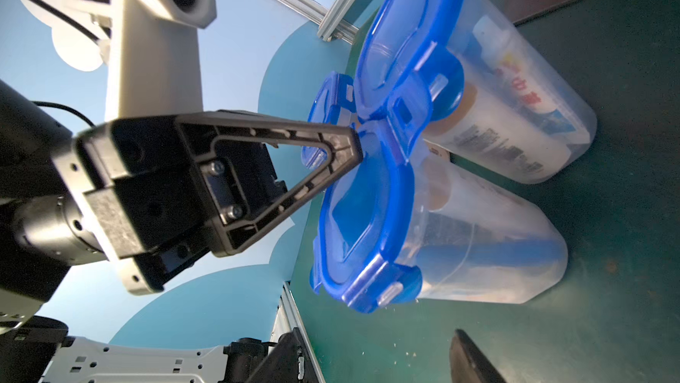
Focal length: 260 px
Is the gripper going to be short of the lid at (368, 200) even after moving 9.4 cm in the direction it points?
no
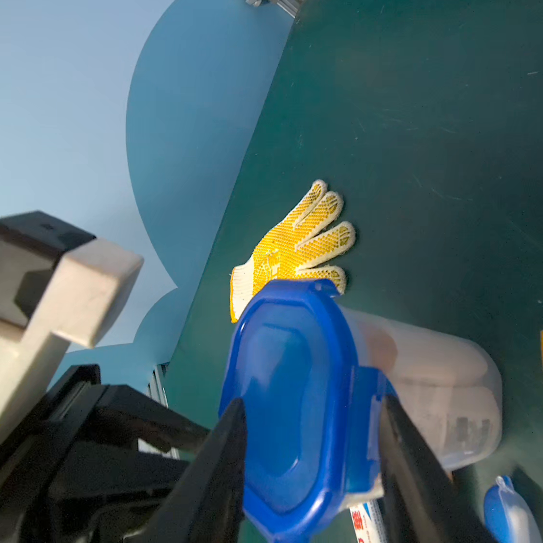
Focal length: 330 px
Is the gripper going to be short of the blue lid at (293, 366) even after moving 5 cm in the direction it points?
no
